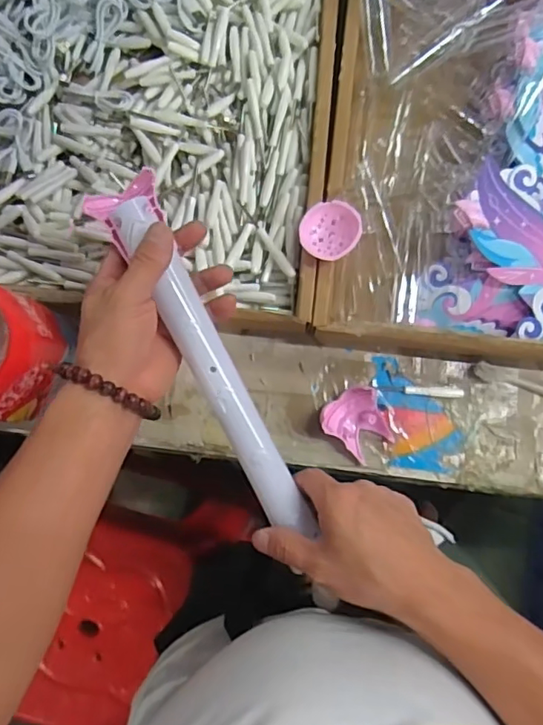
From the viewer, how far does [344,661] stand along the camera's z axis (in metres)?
0.315

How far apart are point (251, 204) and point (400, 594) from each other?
13.32 inches

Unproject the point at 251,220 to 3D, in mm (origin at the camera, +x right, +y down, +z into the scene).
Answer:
(-18, -127, 495)

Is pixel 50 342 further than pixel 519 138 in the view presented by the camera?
No

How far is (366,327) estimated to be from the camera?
465 mm

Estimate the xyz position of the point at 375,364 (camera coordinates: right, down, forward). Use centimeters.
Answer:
(9.6, 0.2, 51.0)

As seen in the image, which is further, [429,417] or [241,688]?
[429,417]

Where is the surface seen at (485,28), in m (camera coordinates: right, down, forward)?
(0.182, -0.283, 0.470)

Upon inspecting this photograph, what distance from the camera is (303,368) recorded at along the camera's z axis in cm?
51.3

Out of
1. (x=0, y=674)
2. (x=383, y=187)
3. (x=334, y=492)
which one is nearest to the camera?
(x=0, y=674)

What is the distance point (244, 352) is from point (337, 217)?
149 millimetres

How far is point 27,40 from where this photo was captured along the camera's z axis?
0.521 m

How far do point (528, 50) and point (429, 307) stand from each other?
0.221 meters

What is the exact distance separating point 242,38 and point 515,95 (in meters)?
0.244

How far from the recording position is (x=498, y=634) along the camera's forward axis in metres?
0.312

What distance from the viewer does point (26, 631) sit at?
11.84 inches

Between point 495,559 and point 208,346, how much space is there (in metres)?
1.023

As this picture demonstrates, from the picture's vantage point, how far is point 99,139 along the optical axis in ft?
1.690

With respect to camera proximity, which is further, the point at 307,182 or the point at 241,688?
the point at 307,182

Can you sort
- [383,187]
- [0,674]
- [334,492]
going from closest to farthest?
1. [0,674]
2. [334,492]
3. [383,187]

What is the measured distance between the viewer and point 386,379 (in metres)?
0.509

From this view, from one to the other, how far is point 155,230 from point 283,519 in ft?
0.709

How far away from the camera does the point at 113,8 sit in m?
0.514
